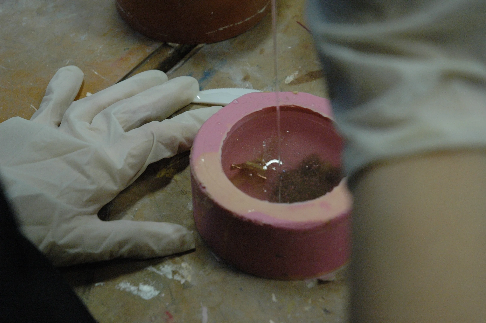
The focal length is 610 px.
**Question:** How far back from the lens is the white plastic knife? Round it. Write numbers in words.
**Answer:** forty-five centimetres

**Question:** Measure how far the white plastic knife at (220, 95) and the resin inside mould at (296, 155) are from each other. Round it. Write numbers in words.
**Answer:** nine centimetres

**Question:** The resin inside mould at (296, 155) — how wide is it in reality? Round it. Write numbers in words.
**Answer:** eight centimetres

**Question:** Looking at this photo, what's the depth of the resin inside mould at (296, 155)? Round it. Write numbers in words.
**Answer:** forty centimetres

